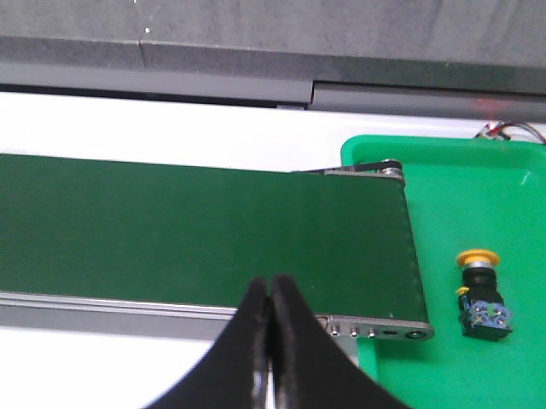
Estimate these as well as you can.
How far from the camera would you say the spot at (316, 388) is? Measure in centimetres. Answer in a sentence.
The depth is 6.3 cm.
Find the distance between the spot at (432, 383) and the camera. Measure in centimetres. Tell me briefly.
Estimated at 35.6 cm.
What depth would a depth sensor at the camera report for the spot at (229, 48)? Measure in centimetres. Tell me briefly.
51.3 cm.
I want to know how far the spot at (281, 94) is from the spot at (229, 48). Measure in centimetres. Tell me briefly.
About 9.8 cm, straight-line.
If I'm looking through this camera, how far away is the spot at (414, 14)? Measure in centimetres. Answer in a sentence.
The camera is 58.2 cm from the spot at (414, 14).
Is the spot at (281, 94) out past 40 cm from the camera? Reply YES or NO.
YES
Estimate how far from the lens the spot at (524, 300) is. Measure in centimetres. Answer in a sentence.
I'd say 41.0 cm.
